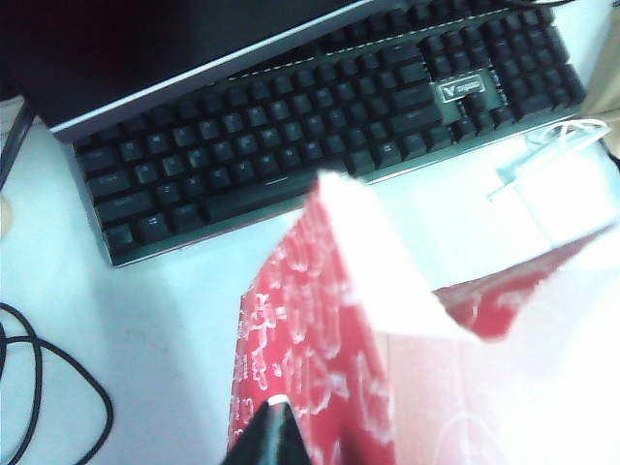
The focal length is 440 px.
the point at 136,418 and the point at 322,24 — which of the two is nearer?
the point at 322,24

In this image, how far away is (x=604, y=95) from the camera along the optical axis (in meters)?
0.421

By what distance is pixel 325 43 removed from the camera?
363mm

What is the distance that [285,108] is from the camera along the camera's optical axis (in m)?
0.347

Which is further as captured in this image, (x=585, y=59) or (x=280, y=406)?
(x=585, y=59)

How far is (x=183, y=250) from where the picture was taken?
347 mm

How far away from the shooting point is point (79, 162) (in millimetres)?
315

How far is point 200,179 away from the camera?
0.326 m

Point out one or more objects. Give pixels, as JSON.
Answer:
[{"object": "bag", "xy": [320, 359]}]

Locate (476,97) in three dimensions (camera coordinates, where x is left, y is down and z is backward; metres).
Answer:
(-0.137, -0.118, -0.383)

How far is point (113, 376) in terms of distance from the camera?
1.039 feet

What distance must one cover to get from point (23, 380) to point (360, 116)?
0.314 metres

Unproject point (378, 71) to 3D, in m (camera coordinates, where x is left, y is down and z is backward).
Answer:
(-0.050, -0.136, -0.369)

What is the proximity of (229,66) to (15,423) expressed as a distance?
27.7 centimetres

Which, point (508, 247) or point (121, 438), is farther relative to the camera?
point (508, 247)

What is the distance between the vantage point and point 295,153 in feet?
1.128

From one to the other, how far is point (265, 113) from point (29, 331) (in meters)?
0.233
